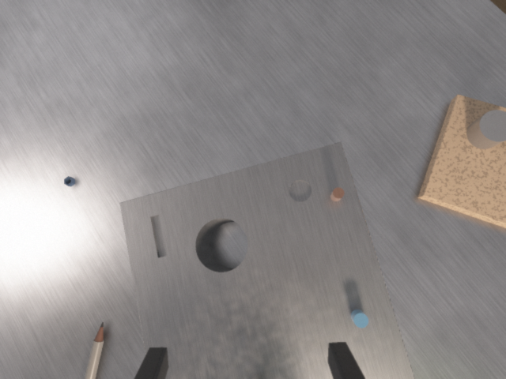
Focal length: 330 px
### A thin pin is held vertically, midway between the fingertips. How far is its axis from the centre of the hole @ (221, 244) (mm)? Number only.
66

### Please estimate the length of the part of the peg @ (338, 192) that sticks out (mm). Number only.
19

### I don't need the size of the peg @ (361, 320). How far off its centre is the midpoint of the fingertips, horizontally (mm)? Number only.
70

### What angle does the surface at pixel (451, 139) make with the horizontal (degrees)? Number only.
0

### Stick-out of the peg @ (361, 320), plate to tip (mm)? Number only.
14

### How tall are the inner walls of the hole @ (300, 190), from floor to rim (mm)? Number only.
3

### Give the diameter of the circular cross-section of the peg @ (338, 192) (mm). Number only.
9

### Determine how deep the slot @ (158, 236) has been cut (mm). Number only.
4

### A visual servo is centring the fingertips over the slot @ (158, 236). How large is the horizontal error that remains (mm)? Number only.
114

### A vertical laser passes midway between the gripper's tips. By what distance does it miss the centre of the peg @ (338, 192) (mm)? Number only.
108

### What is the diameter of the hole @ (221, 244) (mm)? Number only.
46

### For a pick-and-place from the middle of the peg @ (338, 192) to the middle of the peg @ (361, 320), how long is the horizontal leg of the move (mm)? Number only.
96

